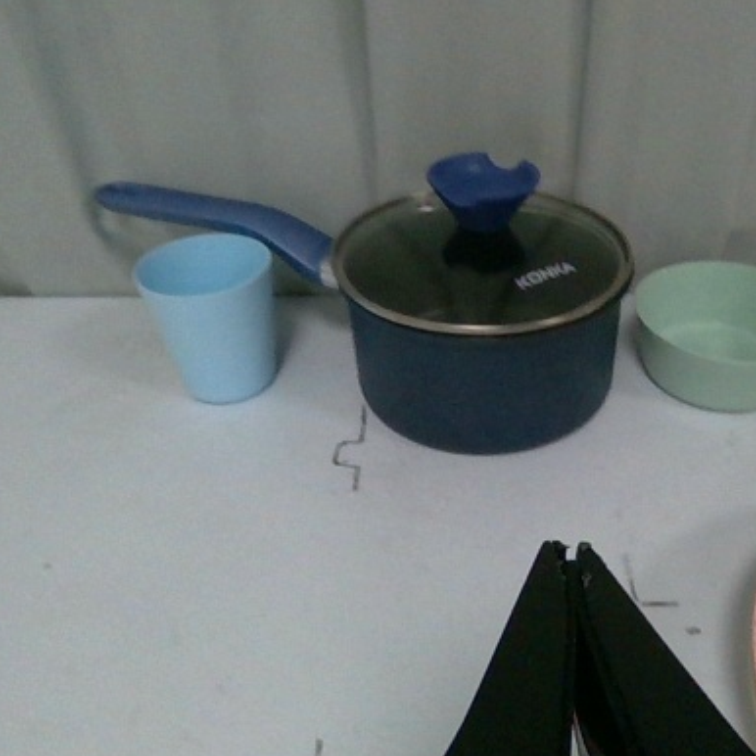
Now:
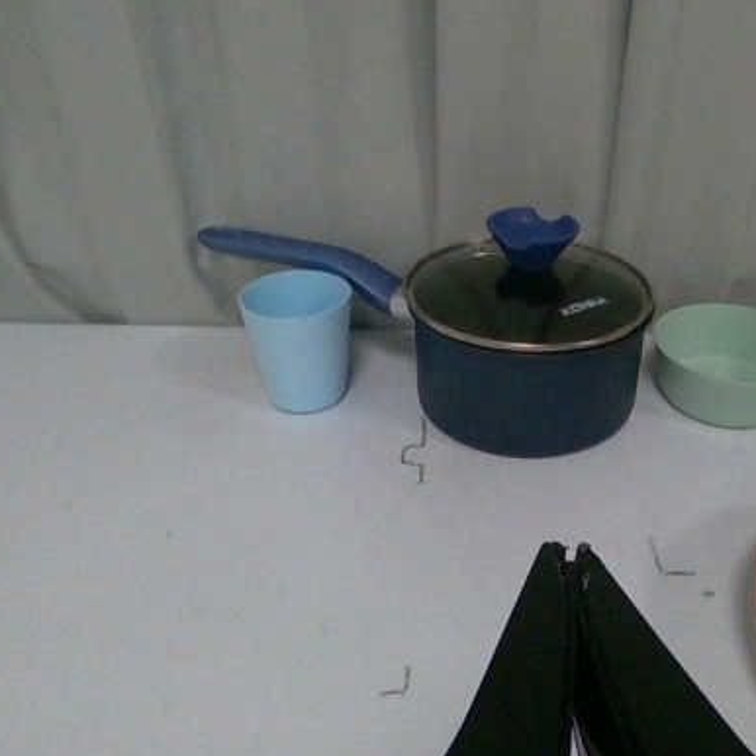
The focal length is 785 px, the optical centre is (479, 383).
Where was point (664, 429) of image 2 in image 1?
[646, 415]
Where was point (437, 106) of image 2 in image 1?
[367, 29]
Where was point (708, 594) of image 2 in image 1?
[692, 631]
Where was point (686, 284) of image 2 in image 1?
[674, 237]
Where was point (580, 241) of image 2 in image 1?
[545, 190]
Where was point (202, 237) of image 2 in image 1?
[101, 197]
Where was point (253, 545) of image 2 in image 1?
[148, 575]
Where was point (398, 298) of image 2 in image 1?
[328, 267]
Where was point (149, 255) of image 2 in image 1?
[41, 217]
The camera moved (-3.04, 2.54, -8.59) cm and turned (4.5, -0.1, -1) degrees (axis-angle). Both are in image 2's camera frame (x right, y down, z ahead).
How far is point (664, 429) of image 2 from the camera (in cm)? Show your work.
In image 1: (646, 415)
Lens distortion: small
Corrected for the turn = (646, 415) rotated by (-4.5, 0.1, 1) degrees = (647, 480)
Shift in y = 480 − 429 = 51 px
Pixels from centre = 480 − 383 = 97 px
Depth = (focal length × move down − pixels from centre × move ahead) / shift = (785 × 2.54 − 97 × (-8.59)) / 51 = (1993.9 − (-833.23)) / 51 = 2827.13 / 51 = 55.4 cm
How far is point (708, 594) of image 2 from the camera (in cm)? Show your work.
In image 1: (692, 631)
Lens distortion: small
Corrected for the turn = (692, 631) rotated by (-4.5, 0.1, 1) degrees = (695, 705)
Shift in y = 705 − 594 = 111 px
Pixels from centre = 705 − 383 = 322 px
Depth = (focal length × move down − pixels from centre × move ahead) / shift = (785 × 2.54 − 322 × (-8.59)) / 111 = (1993.9 − (-2765.98)) / 111 = 4759.88 / 111 = 42.9 cm
